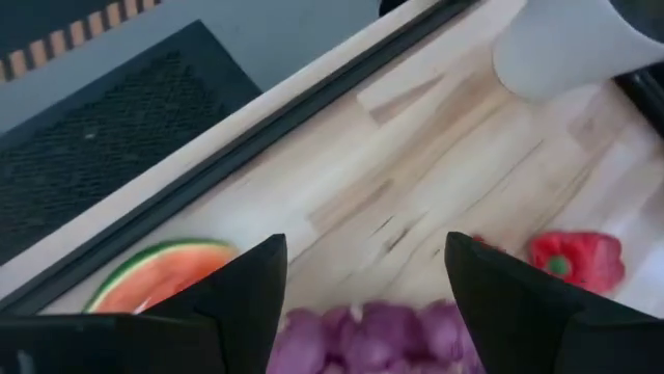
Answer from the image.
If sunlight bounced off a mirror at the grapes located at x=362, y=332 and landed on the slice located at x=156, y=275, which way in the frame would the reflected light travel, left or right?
left
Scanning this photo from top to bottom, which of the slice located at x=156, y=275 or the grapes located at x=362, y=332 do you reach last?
the grapes
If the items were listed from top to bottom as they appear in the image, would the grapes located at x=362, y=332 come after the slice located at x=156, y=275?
yes
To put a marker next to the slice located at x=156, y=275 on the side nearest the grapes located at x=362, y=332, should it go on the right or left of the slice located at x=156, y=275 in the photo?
right
